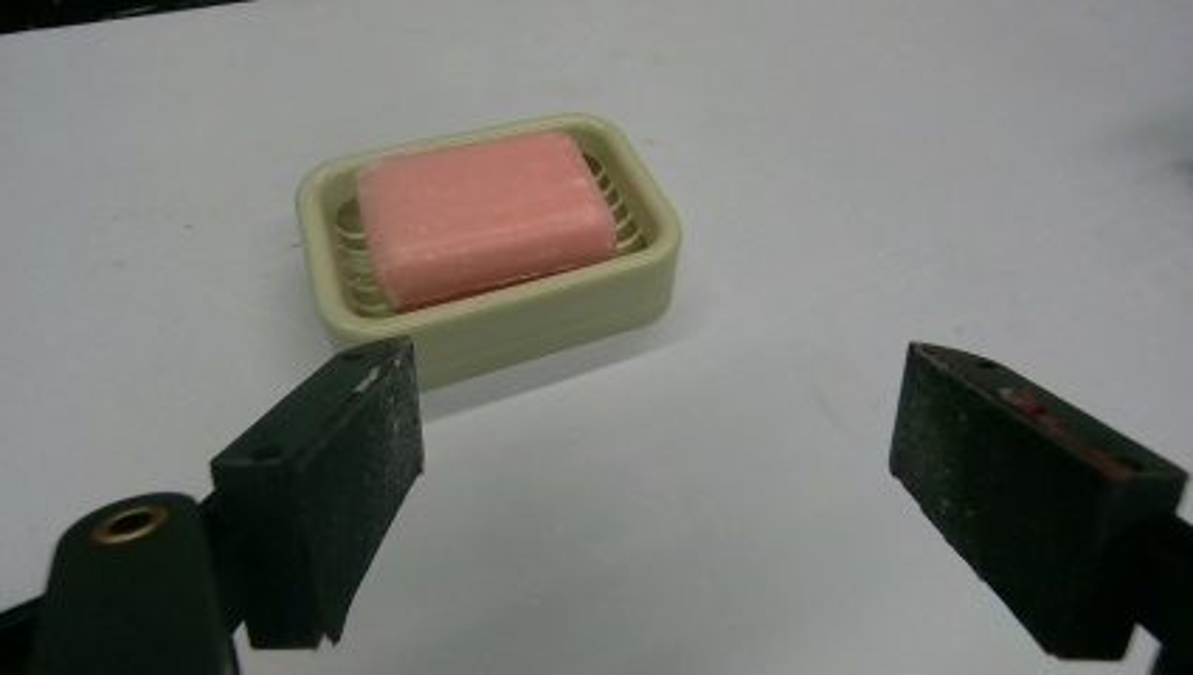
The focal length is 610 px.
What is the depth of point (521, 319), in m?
0.195
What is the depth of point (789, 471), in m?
0.196
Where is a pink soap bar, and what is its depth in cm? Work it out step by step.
Position in the image: (485, 217)
Opposite edges: (366, 241), (596, 187)
Size in pixels = sqrt((596 - 366)^2 + (241 - 187)^2) = 236 px
Actual size: about 7.3 cm
Depth = focal length * actual size / size in pixels = 610 * 7.3 / 236 = 18.9 cm
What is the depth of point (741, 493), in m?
0.191
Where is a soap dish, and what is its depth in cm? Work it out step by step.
Position in the image: (479, 333)
Opposite edges: (313, 289), (673, 211)
Size in pixels = sqrt((673 - 313)^2 + (289 - 211)^2) = 368 px
Actual size: about 12.0 cm
Depth = focal length * actual size / size in pixels = 610 * 12.0 / 368 = 19.9 cm
